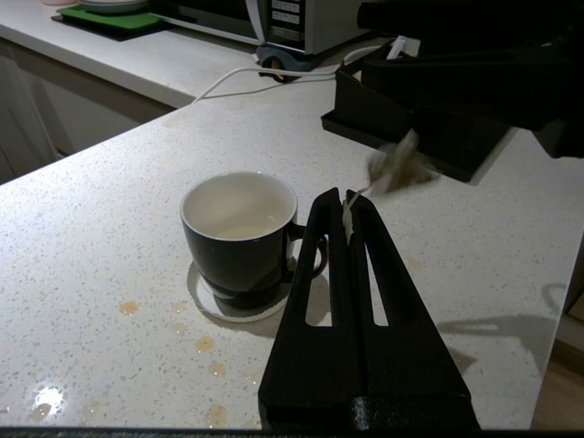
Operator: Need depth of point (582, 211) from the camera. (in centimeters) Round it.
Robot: 46 cm
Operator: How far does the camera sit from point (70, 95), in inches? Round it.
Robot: 41 in
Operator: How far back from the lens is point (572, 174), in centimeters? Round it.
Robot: 52 cm
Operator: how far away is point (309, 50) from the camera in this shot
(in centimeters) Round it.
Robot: 78 cm
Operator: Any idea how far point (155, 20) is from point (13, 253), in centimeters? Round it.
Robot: 78 cm
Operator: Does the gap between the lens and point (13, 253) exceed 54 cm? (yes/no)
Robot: no
